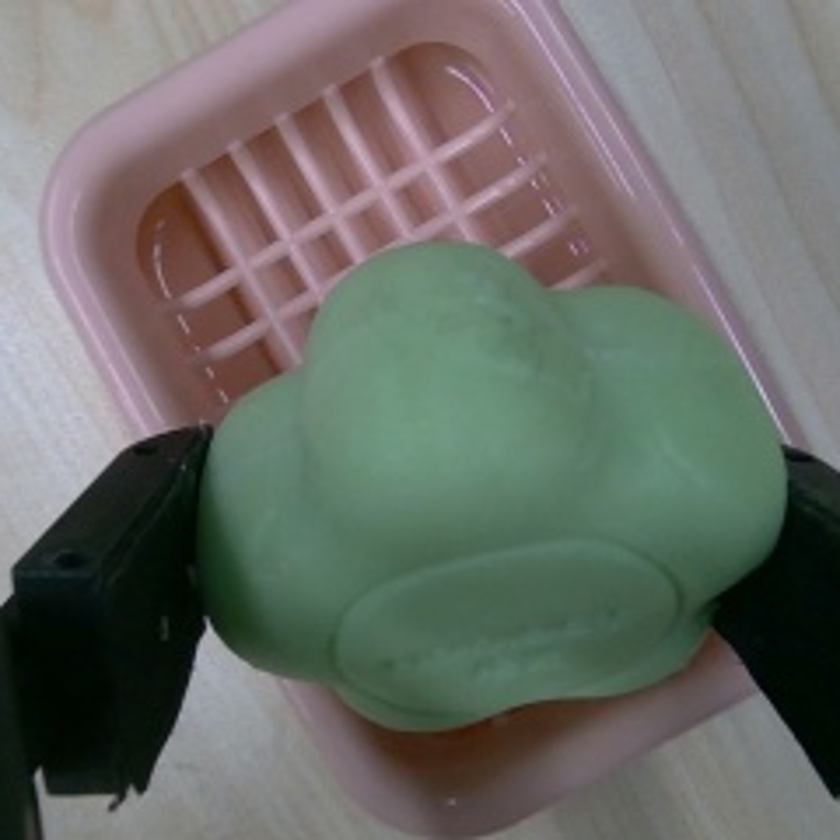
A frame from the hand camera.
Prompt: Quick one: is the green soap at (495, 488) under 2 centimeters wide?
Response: No

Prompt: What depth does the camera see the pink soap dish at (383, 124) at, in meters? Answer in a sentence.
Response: The pink soap dish at (383, 124) has a depth from the camera of 0.126 meters.

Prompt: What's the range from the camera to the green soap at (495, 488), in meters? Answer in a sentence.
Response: The depth of the green soap at (495, 488) is 0.064 meters.

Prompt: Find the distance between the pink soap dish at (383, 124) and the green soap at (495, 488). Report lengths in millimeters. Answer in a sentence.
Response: As the crow flies, the pink soap dish at (383, 124) to the green soap at (495, 488) is 83 millimeters.

